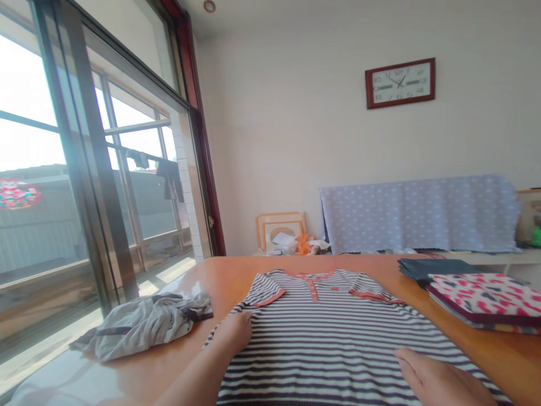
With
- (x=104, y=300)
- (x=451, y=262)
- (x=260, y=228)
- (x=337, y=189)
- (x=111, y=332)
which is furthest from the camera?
(x=260, y=228)

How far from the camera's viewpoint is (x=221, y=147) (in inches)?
77.69

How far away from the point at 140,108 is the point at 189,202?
8.126 ft

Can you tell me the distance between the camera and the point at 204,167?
158.1 centimetres

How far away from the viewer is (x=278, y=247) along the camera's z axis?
5.410 feet

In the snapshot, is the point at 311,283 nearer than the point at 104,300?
Yes

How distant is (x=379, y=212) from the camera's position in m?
1.487

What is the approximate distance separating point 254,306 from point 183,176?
1529 mm

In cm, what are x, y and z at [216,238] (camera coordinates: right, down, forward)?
(-51.7, 45.3, 166.7)

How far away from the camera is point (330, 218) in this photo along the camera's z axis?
58.63 inches

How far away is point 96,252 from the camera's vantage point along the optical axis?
30.58 inches

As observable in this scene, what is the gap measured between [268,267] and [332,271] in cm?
33.6

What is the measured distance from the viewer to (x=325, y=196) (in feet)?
4.912

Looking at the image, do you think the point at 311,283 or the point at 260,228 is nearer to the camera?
the point at 311,283

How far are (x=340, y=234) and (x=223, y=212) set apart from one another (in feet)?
3.930

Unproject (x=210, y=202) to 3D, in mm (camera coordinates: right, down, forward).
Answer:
(-549, -1, 1623)

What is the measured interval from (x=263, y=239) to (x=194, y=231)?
681 millimetres

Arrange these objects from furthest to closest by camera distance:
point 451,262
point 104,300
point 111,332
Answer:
point 104,300, point 451,262, point 111,332

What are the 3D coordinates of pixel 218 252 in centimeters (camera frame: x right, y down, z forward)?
(-50.1, 63.6, 169.2)

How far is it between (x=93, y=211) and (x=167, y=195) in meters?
2.114

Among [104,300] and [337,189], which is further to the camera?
[337,189]

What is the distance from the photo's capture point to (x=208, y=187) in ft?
5.239

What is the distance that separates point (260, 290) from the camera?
0.643 meters
